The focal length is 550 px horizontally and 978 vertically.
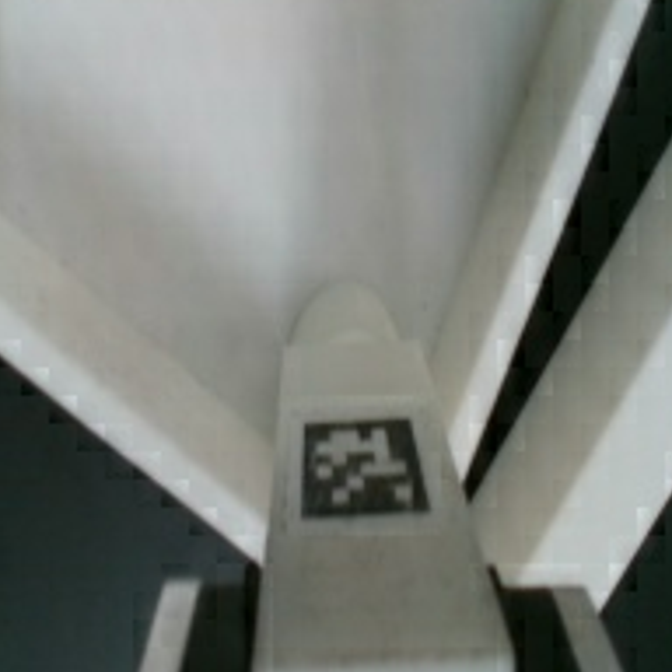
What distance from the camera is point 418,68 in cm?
14.0

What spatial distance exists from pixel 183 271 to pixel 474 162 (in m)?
0.078

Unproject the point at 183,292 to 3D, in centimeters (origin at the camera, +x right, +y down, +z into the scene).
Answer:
(-4.1, -0.7, 14.7)

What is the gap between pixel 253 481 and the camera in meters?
0.140

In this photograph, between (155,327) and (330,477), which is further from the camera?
(155,327)

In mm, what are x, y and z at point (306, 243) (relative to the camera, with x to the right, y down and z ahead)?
(-8, -14, 147)

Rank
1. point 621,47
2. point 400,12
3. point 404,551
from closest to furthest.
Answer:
1. point 404,551
2. point 621,47
3. point 400,12

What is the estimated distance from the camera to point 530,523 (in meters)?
0.144

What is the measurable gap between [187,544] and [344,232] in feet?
0.234

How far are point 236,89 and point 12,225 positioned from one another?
0.060 metres

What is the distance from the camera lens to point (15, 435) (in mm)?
156

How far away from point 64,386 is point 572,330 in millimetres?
132

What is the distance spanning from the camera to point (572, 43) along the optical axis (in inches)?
5.13

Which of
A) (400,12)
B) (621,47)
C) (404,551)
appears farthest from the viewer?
(400,12)

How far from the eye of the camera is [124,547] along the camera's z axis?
16.4cm

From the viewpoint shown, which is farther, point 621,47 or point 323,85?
point 323,85

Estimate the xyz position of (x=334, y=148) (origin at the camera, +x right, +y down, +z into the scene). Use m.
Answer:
(0.000, -0.027, 0.143)

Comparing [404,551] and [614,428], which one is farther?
[614,428]

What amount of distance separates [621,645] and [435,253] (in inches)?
3.92

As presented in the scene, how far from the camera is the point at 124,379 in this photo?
13.1 centimetres

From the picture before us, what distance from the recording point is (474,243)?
0.149 metres

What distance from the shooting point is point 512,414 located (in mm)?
163

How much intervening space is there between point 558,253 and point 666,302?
2.9 cm
